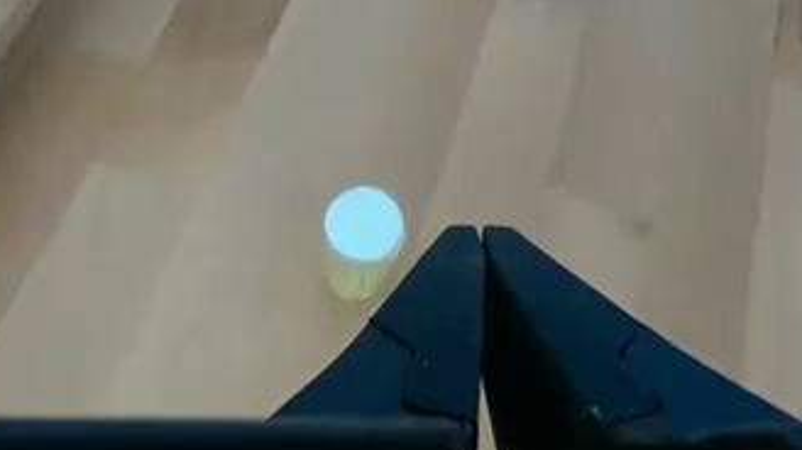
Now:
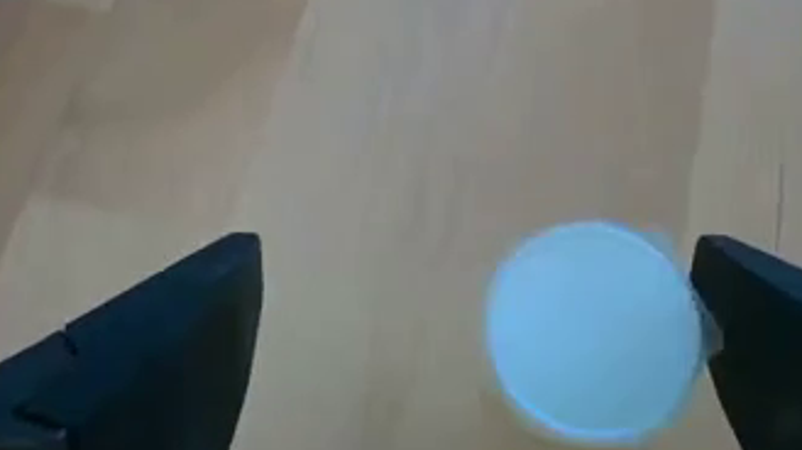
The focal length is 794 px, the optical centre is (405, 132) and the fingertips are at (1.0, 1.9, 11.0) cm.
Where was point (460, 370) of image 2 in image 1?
[308, 256]
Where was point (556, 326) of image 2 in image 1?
[350, 216]
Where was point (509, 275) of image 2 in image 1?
[333, 208]
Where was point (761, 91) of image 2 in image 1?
[476, 152]
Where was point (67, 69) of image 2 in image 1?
[115, 96]
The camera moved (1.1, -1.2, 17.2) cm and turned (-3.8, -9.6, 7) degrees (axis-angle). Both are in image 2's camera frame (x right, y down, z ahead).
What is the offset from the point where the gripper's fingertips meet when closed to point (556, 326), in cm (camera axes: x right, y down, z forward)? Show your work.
Same point in image 1: (350, 216)
Lens distortion: small
Corrected for the turn = (350, 216) rotated by (3.8, 9.6, -7) degrees = (490, 161)
Shift in y = 161 - 326 = -165 px
Pixels from centre = 161 - 132 = 29 px
Depth = (focal length * move down - pixels from centre * move ahead) / shift = (794 * (-1.2) - 29 * 17.2) / (-165) = (-952.8 - 498.8) / (-165) = -1451.6 / (-165) = 8.8 cm
Right of the camera = (x - centre x) * depth / focal length = (556 - 405) * 8.8 / 794 = 1.7 cm
Down from the camera = (y - centre y) * depth / focal length = (326 - 132) * 8.8 / 794 = 2.2 cm
Offset = (right, down, depth) - fingertips = (1.7, 2.2, 8.8) - (1.0, 1.9, 11.0) = (0.7, 0.3, -2.2) cm
Would closing now pinch that exact spot? yes
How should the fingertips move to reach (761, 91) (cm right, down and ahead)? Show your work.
Same point in image 1: (476, 152)
Lens distortion: small
Corrected for the turn = (476, 152) rotated by (3.8, 9.6, -7) degrees = (612, 82)
Shift in x = 612 - 761 = -149 px
Pixels from centre = 612 - 405 = 207 px
Depth = (focal length * move right - pixels from centre * move ahead) / shift = (794 * 1.1 - 207 * 17.2) / (-149) = (873.4 - 3560.4) / (-149) = -2687 / (-149) = 18.0 cm
Right of the camera = (x - centre x) * depth / focal length = (761 - 405) * 18.0 / 794 = 8.1 cm
Down from the camera = (y - centre y) * depth / focal length = (91 - 132) * 18.0 / 794 = -0.9 cm
Offset = (right, down, depth) - fingertips = (8.1, -0.9, 18.0) - (1.0, 1.9, 11.0) = (7.1, -2.8, 7.0) cm
Would closing now pinch that exact spot? no
